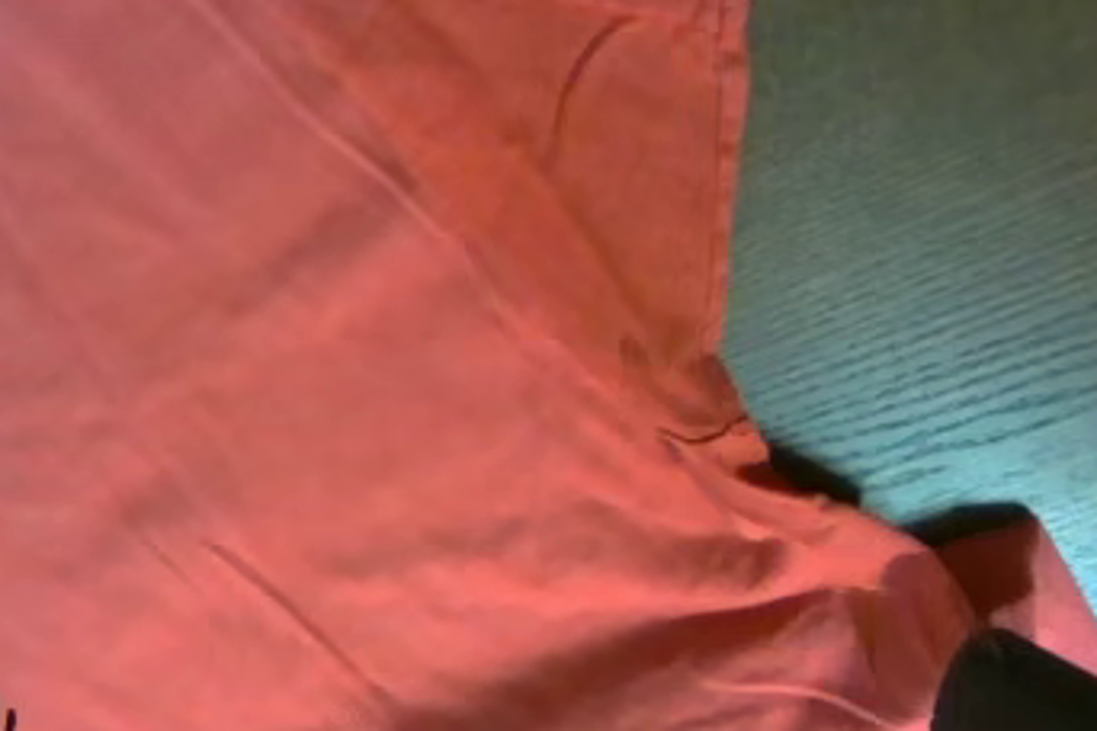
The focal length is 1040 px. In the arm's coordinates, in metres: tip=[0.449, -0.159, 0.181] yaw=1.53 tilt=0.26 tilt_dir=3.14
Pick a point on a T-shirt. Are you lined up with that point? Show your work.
T-shirt: pixel (85, 235)
Spot straight below the gripper: (465, 307)
Error right in the picture ≈ -0.103 m
Error up in the picture ≈ 0.019 m
Picture right, in the arm's axes = (cos(yaw), sin(yaw)) = (cos(1.53), sin(1.53)) = (0.041, 0.999)
Picture up, in the arm's axes = (-sin(yaw), cos(yaw)) = (-0.999, 0.041)
Move = error right × picture right + error up × picture up = -0.103 × (0.041, 0.999) + 0.019 × (-0.999, 0.041) = (-0.023, -0.102) m
Goal = tip + move = (0.449, -0.159) + (-0.023, -0.102) = (0.426, -0.261) m
Distance to move = √((-0.023)² + (-0.102)²) = 0.105 m
Lined up (within 0.02 m)? 0.105 ≥ 0.02, so no
